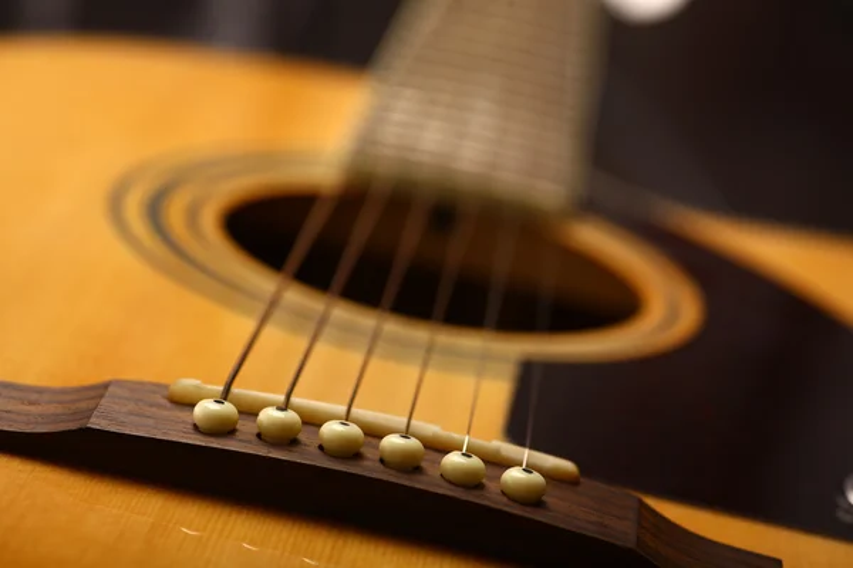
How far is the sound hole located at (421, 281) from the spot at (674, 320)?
2.8 inches
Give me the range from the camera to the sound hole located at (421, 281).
14.7 inches
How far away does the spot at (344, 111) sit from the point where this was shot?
16.2 inches
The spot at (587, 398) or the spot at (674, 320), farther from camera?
The spot at (674, 320)
